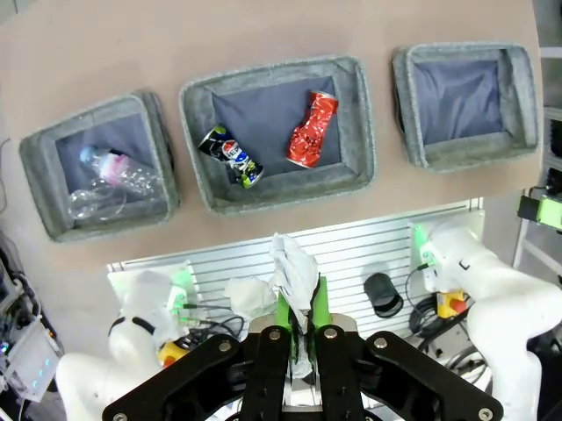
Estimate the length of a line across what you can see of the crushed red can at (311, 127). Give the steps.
Actual size ≈ 12.2 cm
Edges: (298, 165), (324, 94)
Size in the image = sqrt((324 - 298)^2 + (165 - 94)^2) = 76 px
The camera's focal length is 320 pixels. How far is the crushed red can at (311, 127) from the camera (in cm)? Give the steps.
Depth = focal length * actual size / size in the image = 320 * 12.2 / 76 = 51.4 cm
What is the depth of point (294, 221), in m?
0.608
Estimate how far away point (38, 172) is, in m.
0.483
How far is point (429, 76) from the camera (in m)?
0.507
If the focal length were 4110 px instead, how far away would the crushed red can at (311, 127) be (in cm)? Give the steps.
Depth = focal length * actual size / size in the image = 4110 * 12.2 / 76 = 659.8 cm
